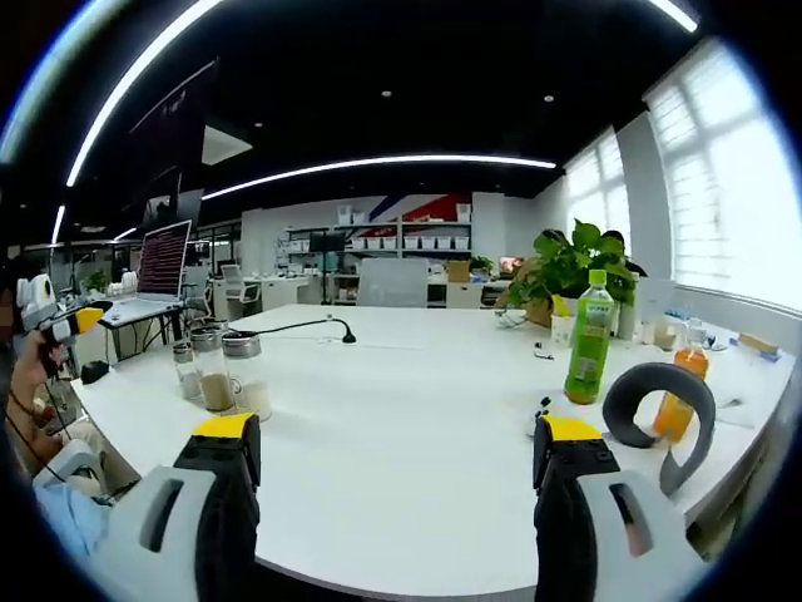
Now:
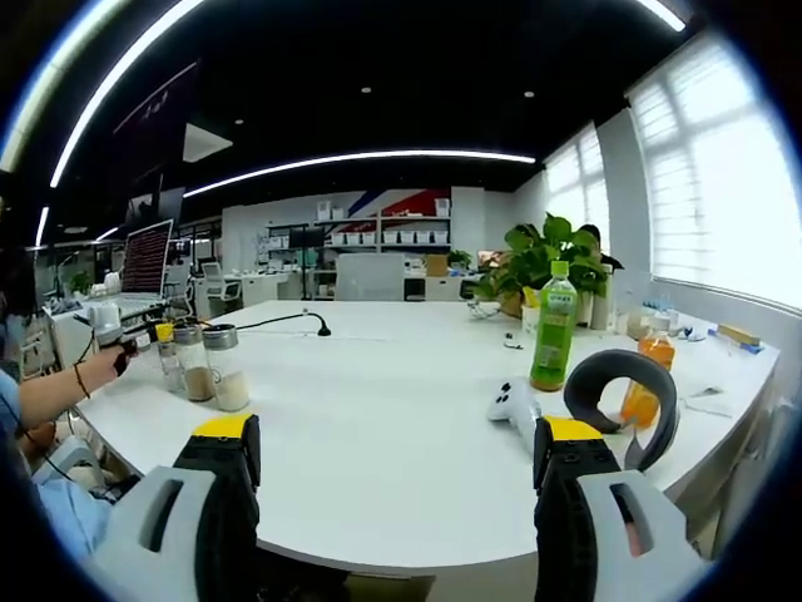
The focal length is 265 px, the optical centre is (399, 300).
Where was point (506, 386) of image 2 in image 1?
[546, 401]
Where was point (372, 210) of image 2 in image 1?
[393, 215]
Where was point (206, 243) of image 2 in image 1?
[225, 246]
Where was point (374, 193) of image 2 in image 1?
[394, 198]
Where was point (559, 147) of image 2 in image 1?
[579, 152]
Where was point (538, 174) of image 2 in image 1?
[558, 180]
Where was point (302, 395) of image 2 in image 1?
[328, 407]
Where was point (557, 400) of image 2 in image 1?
[591, 413]
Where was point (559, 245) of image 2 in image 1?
[587, 252]
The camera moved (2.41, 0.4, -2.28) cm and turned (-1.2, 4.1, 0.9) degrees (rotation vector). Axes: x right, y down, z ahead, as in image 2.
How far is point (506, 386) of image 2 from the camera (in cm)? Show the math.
Same point in image 1: (546, 401)
Lens distortion: too large to triangulate
Estimated depth ≈ 32.4 cm
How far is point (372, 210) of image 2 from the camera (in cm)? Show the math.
Same point in image 1: (393, 215)
Lens distortion: small
With the camera's turn undone = (393, 215) rotated by (1.2, -4.1, -0.9) degrees = (372, 209)
Disparity in y = 209 - 210 = -1 px, too small to triangulate
Estimated depth ≈ 536.2 cm
